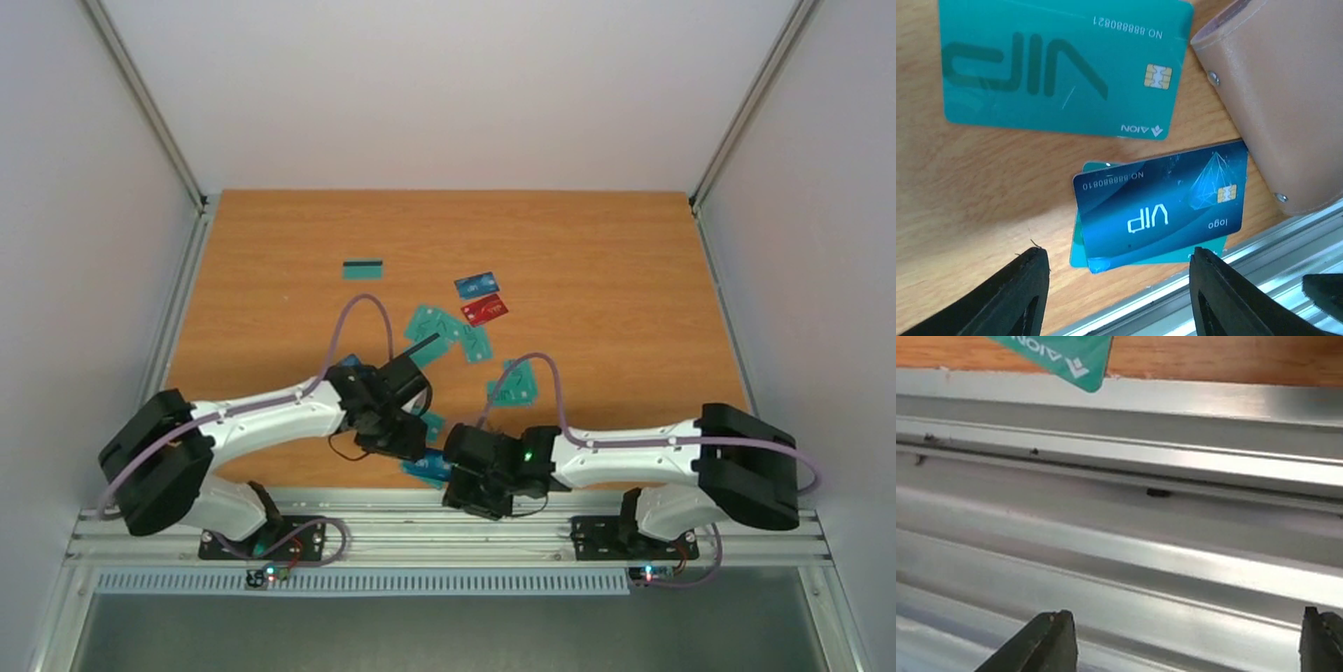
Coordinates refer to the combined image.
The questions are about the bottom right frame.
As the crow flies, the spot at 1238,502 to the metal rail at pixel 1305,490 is 1.7 centimeters.
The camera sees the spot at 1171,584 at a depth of 14.1 centimeters.
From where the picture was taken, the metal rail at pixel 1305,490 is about 12.3 centimeters away.
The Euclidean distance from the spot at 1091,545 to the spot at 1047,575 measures 2.4 centimeters.
